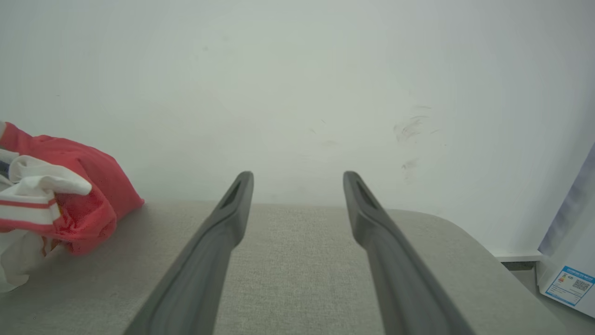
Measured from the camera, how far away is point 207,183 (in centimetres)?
58.4

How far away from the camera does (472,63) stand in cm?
48.7

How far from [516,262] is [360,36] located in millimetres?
851

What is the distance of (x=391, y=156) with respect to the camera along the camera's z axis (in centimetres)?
56.1

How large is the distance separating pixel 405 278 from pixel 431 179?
615 mm

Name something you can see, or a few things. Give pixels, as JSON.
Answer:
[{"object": "sticker", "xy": [569, 284]}]

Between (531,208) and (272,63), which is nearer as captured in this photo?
(272,63)

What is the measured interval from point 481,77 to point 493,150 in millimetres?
191

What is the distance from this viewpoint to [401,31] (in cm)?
46.6

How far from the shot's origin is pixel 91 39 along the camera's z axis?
0.465 metres

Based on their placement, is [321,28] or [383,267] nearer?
[383,267]

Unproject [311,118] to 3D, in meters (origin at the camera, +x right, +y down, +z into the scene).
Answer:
(0.035, -0.108, 0.528)

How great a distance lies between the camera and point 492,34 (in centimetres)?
46.6

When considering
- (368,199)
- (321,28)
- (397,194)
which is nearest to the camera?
(368,199)

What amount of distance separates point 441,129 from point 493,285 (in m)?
0.376

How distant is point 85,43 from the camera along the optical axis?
0.467 meters

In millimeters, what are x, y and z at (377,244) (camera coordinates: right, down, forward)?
(26, 26, 73)

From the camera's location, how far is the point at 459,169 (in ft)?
1.893
